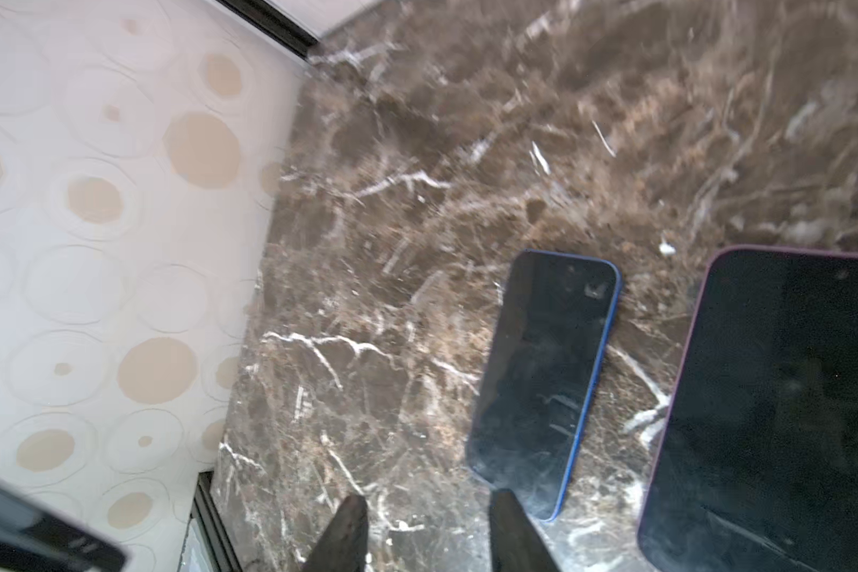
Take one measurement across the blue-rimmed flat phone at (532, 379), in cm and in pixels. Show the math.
True size ≈ 7.1 cm
Opposite edges: (486, 367), (593, 395)
Size in pixels = √((593 − 486)² + (395 − 367)²) = 111 px
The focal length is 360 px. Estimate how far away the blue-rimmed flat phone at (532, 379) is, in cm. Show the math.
Distance from the camera = focal length × true size ÷ size in pixels = 360 × 7.1 ÷ 111 = 23.0 cm
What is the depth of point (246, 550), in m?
0.480
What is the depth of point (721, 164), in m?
0.181
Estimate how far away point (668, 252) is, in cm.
19.2
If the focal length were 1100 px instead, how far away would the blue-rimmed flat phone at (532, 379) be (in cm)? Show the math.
Distance from the camera = focal length × true size ÷ size in pixels = 1100 × 7.1 ÷ 111 = 70.4 cm
